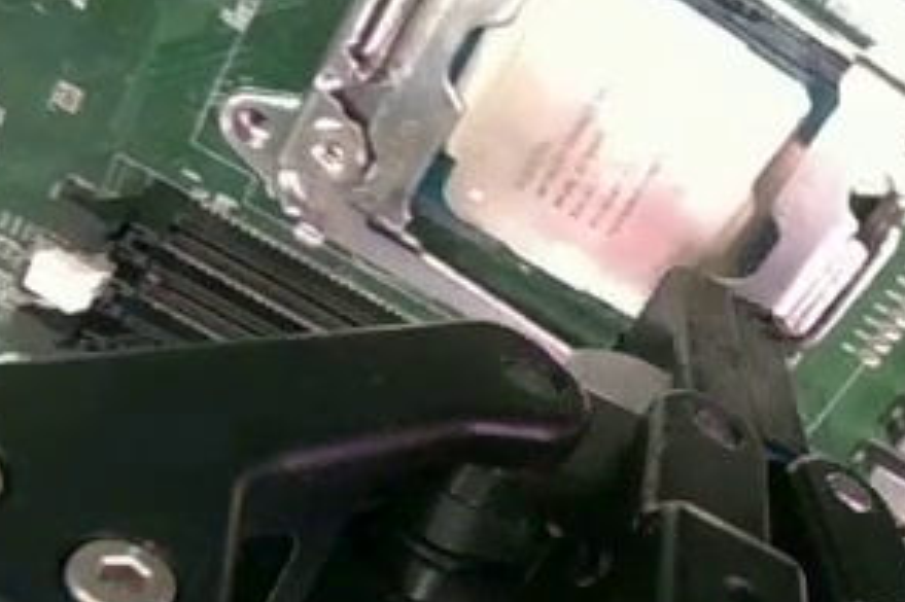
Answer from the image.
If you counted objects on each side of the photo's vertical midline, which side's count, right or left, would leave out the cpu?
Left.
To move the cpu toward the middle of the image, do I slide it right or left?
Left.
